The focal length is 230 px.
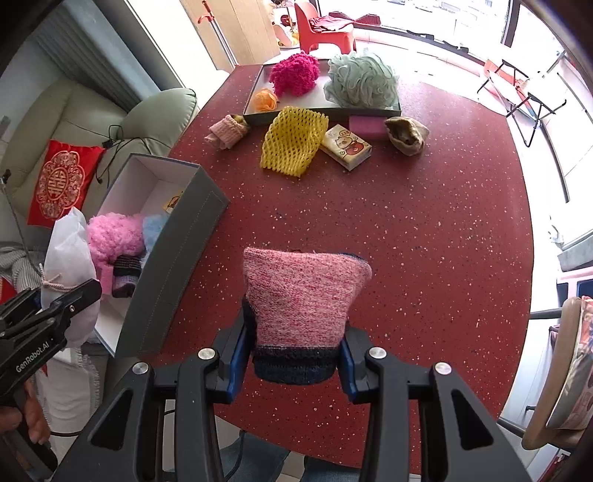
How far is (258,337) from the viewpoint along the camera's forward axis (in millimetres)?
85

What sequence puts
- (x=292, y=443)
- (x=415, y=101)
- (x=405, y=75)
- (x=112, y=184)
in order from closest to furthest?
(x=292, y=443)
(x=112, y=184)
(x=415, y=101)
(x=405, y=75)

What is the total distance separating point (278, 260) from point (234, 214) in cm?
27.6

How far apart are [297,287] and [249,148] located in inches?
14.52

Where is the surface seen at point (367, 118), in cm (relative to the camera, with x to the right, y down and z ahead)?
(13.2, -23.2, 32.9)

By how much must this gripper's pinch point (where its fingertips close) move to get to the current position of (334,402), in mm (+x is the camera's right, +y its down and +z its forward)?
(55, 155, 115)

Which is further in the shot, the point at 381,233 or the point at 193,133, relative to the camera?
the point at 193,133

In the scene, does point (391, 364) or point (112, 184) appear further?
point (112, 184)

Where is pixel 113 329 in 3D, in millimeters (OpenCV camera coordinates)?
(-290, 125, 276)

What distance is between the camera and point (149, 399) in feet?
0.175

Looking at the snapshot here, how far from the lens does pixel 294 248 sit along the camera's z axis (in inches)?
12.29

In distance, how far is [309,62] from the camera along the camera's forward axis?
13.20 inches

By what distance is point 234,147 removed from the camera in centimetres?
39.1

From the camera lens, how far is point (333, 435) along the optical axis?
0.228m

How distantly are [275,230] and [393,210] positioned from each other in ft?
0.570

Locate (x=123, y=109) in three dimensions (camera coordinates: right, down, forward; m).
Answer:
(-0.913, -0.785, 0.804)

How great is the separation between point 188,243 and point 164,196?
0.558 feet

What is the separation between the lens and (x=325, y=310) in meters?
0.087

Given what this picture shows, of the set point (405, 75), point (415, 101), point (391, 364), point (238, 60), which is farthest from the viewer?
point (238, 60)

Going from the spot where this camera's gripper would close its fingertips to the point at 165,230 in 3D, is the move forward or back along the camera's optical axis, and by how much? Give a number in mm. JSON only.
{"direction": "forward", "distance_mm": 120}

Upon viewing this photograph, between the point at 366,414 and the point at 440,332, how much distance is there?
0.474 feet

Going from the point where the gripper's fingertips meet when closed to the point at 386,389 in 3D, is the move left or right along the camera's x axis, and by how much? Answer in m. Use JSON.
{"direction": "right", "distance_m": 0.029}

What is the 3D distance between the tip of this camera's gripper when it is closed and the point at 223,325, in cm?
20.6

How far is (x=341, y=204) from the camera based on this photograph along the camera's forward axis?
0.317m

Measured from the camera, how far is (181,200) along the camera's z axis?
0.256 meters

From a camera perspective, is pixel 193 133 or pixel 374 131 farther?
pixel 193 133
